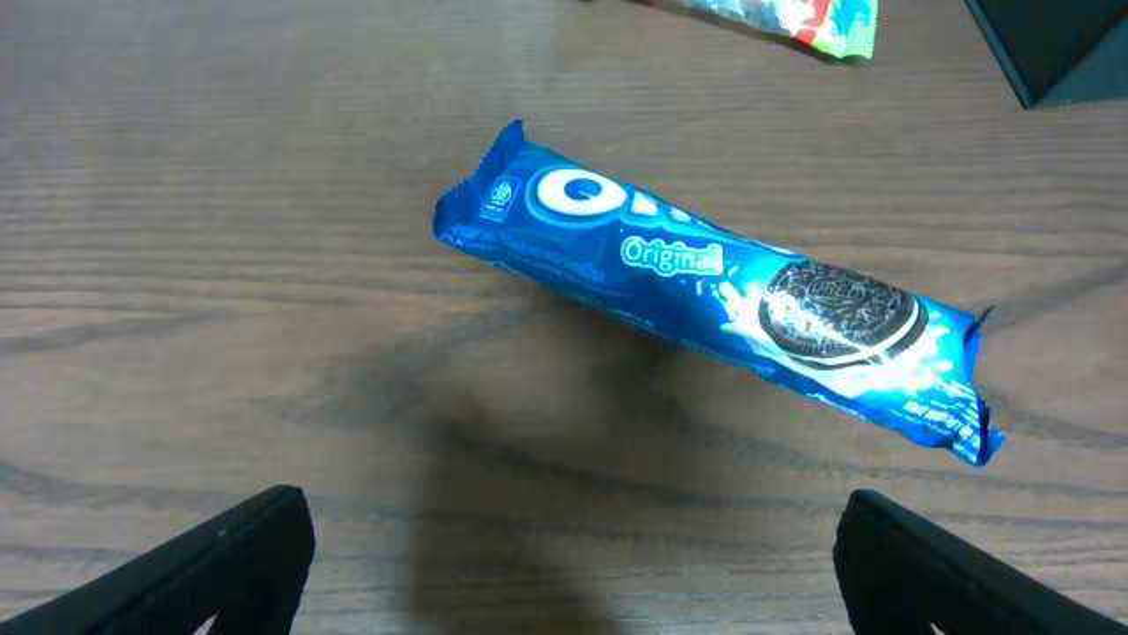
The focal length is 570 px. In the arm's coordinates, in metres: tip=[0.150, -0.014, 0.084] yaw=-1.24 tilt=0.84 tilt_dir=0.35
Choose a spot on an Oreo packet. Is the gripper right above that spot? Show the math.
Oreo packet: at (864, 344)
Going straight down, the gripper lands at: (569, 536)
Offset right in the image: about 0.086 m
Offset up in the image: about 0.052 m
Image right, in the arm's axes = (cos(yaw), sin(yaw)) = (cos(-1.24), sin(-1.24)) = (0.325, -0.946)
Image up, in the arm's axes = (-sin(yaw), cos(yaw)) = (0.946, 0.325)
Move = offset right * image right + offset up * image up = 0.086 * (0.325, -0.946) + 0.052 * (0.946, 0.325) = (0.077, -0.064) m
Target = tip + move = (0.150, -0.014) + (0.077, -0.064) = (0.227, -0.078) m
Length of the move = sqrt(0.077^2 + (-0.064)^2) = 0.100 m
Lined up (within 0.02 m)? 0.100 >= 0.02, so no
